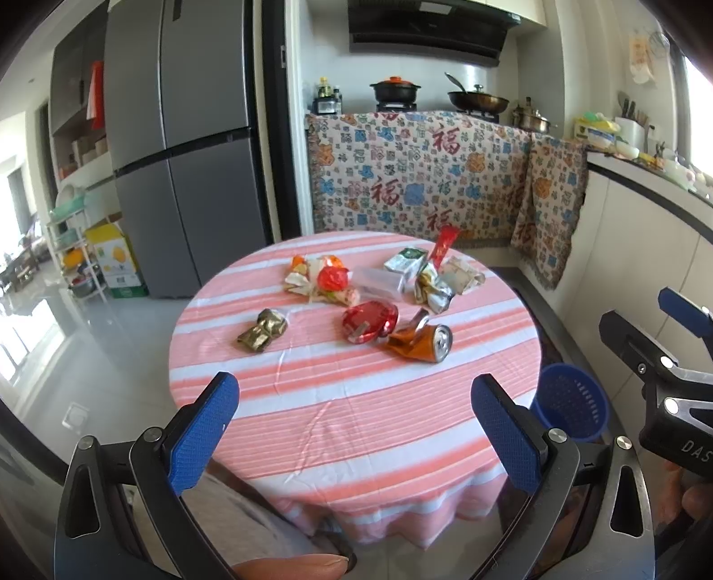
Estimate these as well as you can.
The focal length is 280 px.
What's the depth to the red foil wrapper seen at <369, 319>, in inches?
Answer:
Approx. 15.7 inches
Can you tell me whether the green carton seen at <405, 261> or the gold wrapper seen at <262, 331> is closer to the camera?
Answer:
The gold wrapper
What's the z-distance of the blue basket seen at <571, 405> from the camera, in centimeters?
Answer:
Approx. 58.5 centimeters
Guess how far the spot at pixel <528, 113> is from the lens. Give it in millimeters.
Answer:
Approx. 910 millimeters
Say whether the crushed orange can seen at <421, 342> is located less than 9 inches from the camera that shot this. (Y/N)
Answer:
N
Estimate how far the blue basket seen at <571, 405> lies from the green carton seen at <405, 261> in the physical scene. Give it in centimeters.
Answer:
Approx. 67.0 centimeters
